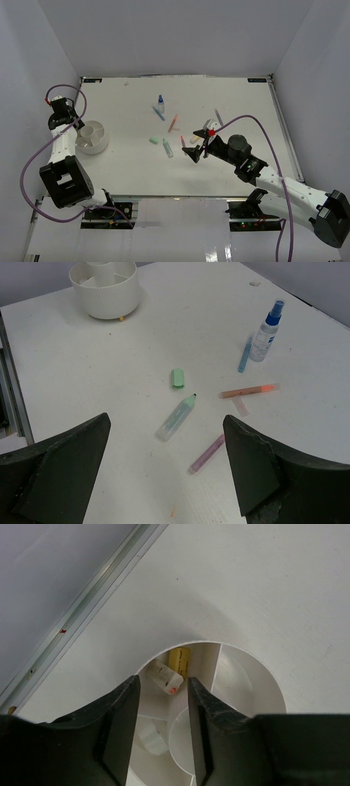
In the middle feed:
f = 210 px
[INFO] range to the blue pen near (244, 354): 45.2 centimetres.
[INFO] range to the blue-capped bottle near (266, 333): 39.0 centimetres.
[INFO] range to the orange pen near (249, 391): 39.9 centimetres.
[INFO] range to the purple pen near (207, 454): 33.3 centimetres.
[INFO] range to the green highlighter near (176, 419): 36.3 centimetres.
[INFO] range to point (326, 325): 51.4 centimetres.
